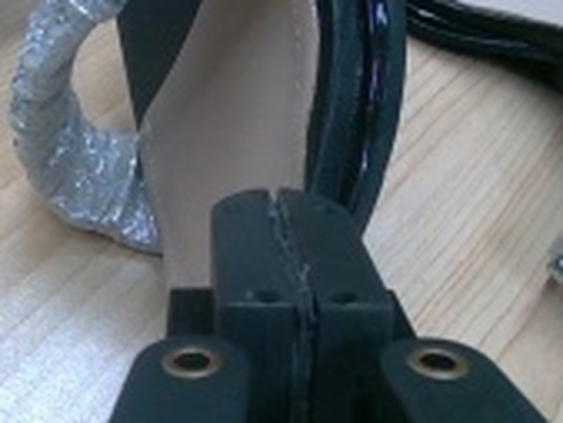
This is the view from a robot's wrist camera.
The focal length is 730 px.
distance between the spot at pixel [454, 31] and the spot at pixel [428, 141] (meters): 0.041
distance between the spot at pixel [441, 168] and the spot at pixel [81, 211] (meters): 0.106
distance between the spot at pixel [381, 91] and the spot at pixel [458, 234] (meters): 0.109
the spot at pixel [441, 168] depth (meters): 0.218
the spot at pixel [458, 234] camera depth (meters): 0.206
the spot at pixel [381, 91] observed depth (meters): 0.105
